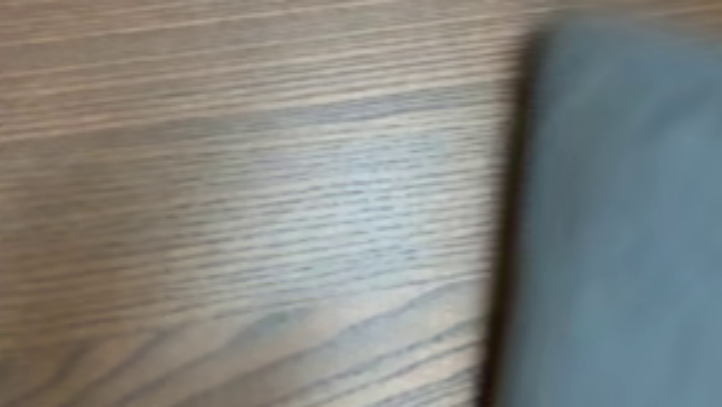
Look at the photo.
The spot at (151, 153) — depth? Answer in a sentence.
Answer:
The distance from the camera to the spot at (151, 153) is 37.5 cm.
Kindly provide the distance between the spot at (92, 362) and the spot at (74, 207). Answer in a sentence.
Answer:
The distance separating the spot at (92, 362) and the spot at (74, 207) is roughly 6.8 cm.
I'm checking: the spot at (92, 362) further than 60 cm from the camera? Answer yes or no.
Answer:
no
